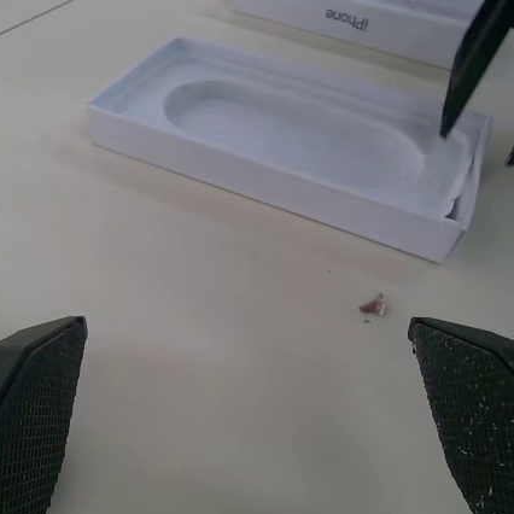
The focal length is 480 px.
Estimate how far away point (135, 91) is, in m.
0.253
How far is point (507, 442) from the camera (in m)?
0.070
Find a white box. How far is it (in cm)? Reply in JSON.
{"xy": [279, 181], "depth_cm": 20.5}
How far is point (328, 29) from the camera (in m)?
0.337
